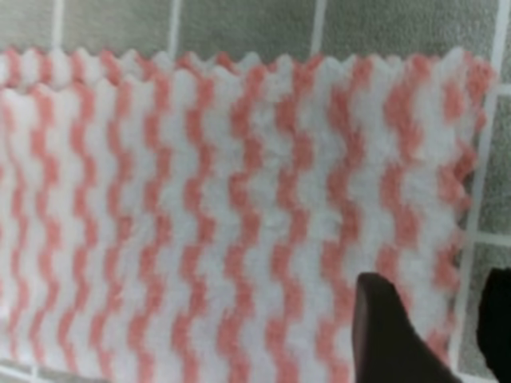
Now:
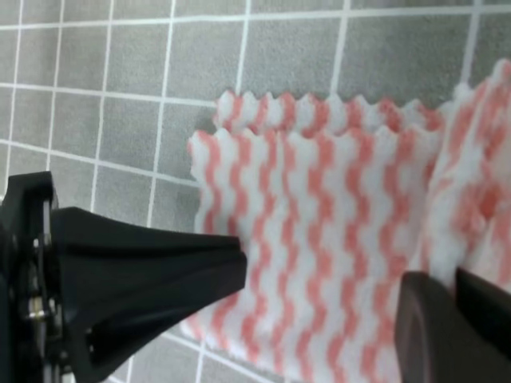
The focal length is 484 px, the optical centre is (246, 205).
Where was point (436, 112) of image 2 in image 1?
[151, 62]
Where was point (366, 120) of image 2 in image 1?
[89, 73]
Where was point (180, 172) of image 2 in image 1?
out of view
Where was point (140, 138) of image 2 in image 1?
out of view
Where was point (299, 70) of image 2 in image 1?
[22, 23]
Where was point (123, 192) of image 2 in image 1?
out of view
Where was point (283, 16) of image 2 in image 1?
out of view
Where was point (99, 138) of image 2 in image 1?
out of view
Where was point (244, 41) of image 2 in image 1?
out of view
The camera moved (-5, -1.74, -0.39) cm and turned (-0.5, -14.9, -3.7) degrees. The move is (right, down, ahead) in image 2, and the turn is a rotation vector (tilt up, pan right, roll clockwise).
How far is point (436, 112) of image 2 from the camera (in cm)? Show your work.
Match in image 1: (151, 62)
Lens distortion: small
Without the rotation = (151, 62) rotated by (0.5, 14.9, 3.7) degrees = (287, 58)
Disparity in x = 287 - 436 = -149 px
Pixels from centre = 287 - 246 = 41 px
Depth = (focal length × move right - pixels from centre × move ahead) / disparity = (484 × (-5) - 41 × (-0.39)) / (-149) = (-2420 - (-15.99)) / (-149) = -2404.01 / (-149) = 16.1 cm
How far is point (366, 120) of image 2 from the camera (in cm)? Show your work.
Match in image 1: (89, 73)
Lens distortion: small
Without the rotation = (89, 73) rotated by (0.5, 14.9, 3.7) degrees = (228, 69)
Disparity in x = 228 - 366 = -138 px
Pixels from centre = 228 - 246 = -18 px
Depth = (focal length × move right - pixels from centre × move ahead) / disparity = (484 × (-5) - (-18) × (-0.39)) / (-138) = (-2420 - 7.02) / (-138) = -2427.02 / (-138) = 17.6 cm
